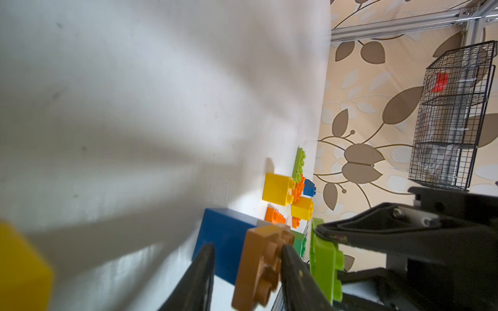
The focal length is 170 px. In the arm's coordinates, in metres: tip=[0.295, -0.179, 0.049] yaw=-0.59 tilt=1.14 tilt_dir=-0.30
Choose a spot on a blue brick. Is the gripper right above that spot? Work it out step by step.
Blue brick: at (223, 242)
Where the gripper would land: (233, 247)
Error right in the picture ≈ 0.001 m
Error up in the picture ≈ 0.001 m
Picture right, in the arm's axes = (cos(yaw), sin(yaw)) = (cos(-0.59), sin(-0.59)) = (0.831, -0.556)
Picture up, in the arm's axes = (-sin(yaw), cos(yaw)) = (0.556, 0.831)
Move = error right × picture right + error up × picture up = 0.001 × (0.831, -0.556) + 0.001 × (0.556, 0.831) = (0.001, 0.000) m
Target = tip + move = (0.295, -0.179) + (0.001, 0.000) = (0.296, -0.179) m
Length of the move = √(0.001² + 0.000²) = 0.001 m
Lined up (within 0.02 m)? 0.001 < 0.02, so yes
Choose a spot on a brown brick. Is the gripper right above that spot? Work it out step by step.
Brown brick: at (259, 266)
Where the gripper would land: (233, 247)
Error right in the picture ≈ -0.015 m, after correcting for the viewing angle (in raw pixels, the point is right of the landing spot)
Error up in the picture ≈ 0.010 m, after correcting for the viewing angle (in raw pixels, the point is below the landing spot)
Picture right, in the arm's axes = (cos(yaw), sin(yaw)) = (cos(-0.59), sin(-0.59)) = (0.831, -0.556)
Picture up, in the arm's axes = (-sin(yaw), cos(yaw)) = (0.556, 0.831)
Move = error right × picture right + error up × picture up = -0.015 × (0.831, -0.556) + 0.010 × (0.556, 0.831) = (-0.007, 0.017) m
Target = tip + move = (0.295, -0.179) + (-0.007, 0.017) = (0.288, -0.162) m
Length of the move = √((-0.007)² + 0.017²) = 0.018 m
Lined up (within 0.02 m)? 0.018 < 0.02, so yes
